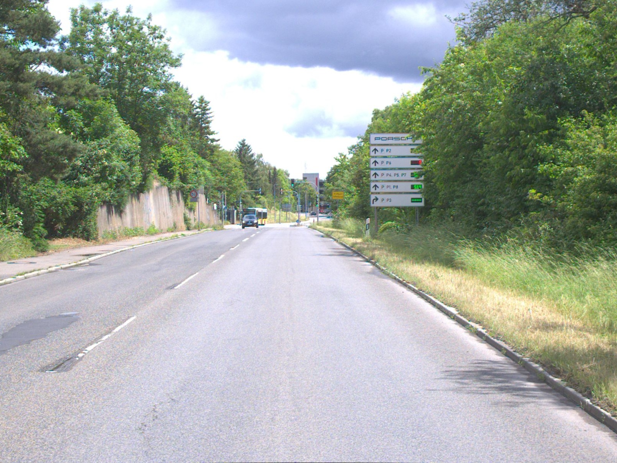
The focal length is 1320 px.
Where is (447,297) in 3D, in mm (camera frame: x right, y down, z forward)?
(2179, 1026, 20648)

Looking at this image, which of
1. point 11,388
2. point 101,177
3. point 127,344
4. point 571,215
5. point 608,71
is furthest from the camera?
point 101,177

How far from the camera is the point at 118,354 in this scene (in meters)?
13.5

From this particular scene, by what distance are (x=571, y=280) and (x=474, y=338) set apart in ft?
21.0

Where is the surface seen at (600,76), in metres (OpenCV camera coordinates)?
(7.32, -3.85, 33.12)

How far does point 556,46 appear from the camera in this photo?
107ft

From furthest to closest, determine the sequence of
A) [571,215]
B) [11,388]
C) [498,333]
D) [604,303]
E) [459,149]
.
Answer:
[459,149] > [571,215] > [604,303] > [498,333] > [11,388]

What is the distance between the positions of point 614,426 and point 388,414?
5.54 feet

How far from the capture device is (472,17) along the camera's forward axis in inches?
1801

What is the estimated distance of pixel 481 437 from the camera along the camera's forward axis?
903cm

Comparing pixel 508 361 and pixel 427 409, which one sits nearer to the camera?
pixel 427 409

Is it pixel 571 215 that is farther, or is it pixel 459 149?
pixel 459 149

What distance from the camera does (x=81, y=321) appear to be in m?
17.7

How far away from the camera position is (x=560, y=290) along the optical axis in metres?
21.6

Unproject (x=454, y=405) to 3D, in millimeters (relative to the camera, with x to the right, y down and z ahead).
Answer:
(1150, 1365, 10458)

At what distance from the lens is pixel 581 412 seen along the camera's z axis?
400 inches

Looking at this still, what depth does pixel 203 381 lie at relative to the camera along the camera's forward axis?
11630 millimetres

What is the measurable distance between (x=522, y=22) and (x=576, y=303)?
19466 mm

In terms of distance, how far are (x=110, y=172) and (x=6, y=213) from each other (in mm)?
16633

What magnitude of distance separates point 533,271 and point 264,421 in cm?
1484

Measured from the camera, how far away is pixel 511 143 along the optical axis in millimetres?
35346

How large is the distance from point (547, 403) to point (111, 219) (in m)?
51.0

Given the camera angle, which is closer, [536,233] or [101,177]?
[536,233]
